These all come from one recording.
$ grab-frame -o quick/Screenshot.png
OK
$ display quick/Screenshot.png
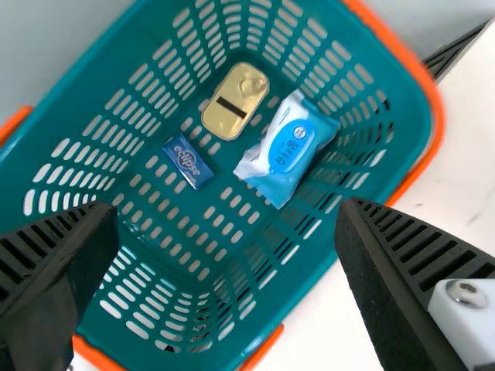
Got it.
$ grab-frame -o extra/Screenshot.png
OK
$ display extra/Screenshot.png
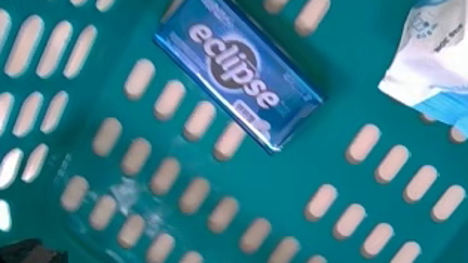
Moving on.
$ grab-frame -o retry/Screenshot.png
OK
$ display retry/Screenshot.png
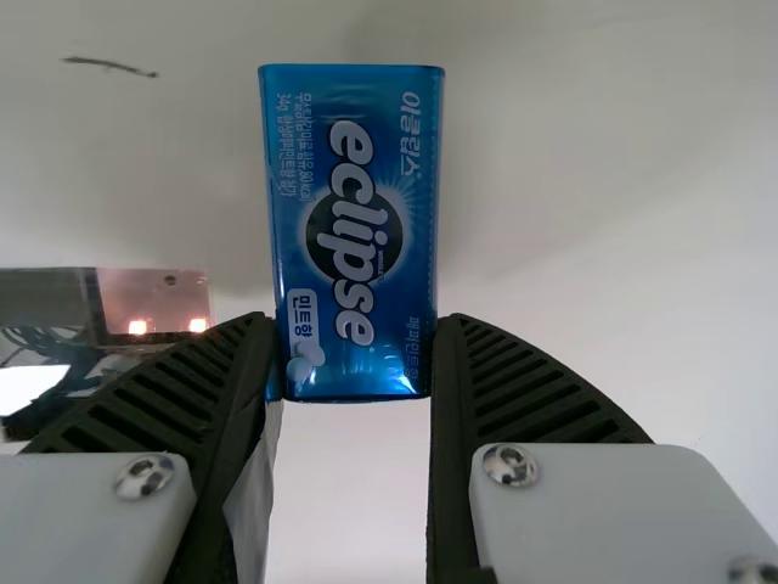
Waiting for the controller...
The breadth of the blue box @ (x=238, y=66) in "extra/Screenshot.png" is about 0.04 m.
